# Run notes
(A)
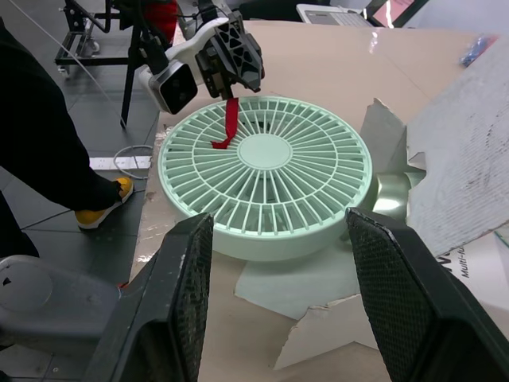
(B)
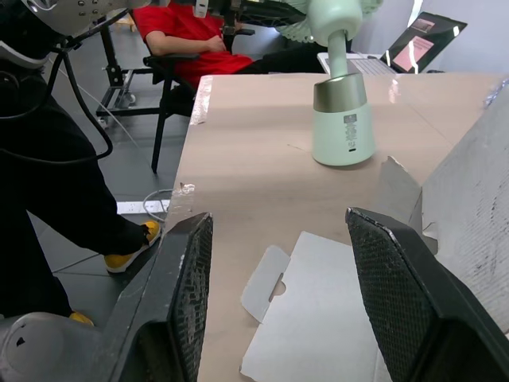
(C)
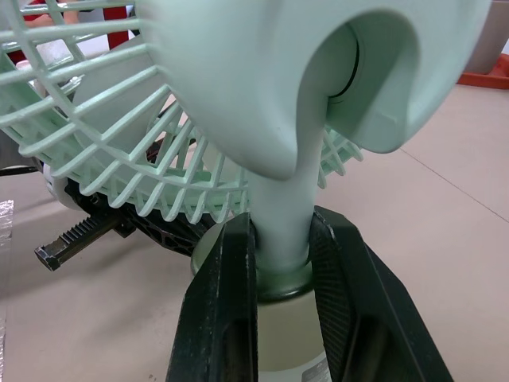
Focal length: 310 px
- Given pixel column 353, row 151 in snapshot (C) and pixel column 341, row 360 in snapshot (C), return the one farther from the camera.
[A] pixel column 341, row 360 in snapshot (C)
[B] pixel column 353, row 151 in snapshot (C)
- B
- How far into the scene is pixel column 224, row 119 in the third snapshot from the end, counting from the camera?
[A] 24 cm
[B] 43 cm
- A
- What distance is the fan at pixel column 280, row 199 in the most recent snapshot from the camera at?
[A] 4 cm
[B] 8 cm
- B
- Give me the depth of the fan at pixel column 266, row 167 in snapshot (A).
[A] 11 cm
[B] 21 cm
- B
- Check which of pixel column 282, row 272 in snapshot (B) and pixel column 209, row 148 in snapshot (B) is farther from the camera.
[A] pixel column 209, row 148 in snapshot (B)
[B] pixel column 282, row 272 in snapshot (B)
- A
